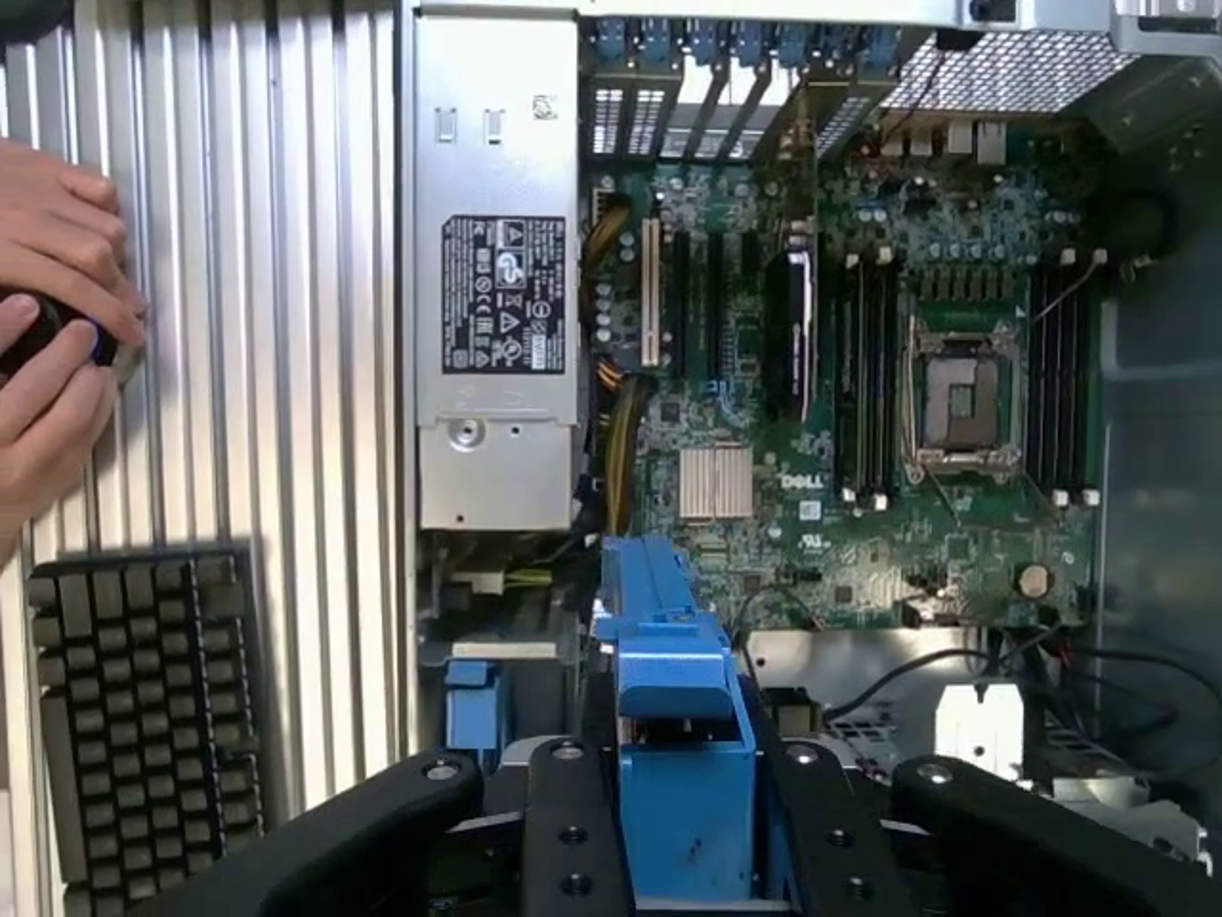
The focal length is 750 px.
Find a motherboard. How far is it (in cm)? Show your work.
Pixel: (867, 453)
Edges: (844, 163), (861, 627)
Size in the image = √((861 - 844)² + (627 - 163)²) = 464 px
Actual size ≈ 29.0 cm
Depth = focal length · actual size / size in the image = 750 · 29.0 / 464 = 46.9 cm
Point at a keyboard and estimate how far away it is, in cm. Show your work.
Pixel: (142, 639)
Edges: (45, 742), (254, 719)
Size in the image = √((254 - 45)² + (742 - 719)²) = 210 px
Actual size ≈ 12.1 cm
Depth = focal length · actual size / size in the image = 750 · 12.1 / 210 = 43.2 cm
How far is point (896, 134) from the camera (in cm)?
44.4
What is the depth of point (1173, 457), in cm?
41.8
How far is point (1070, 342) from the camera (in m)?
0.469
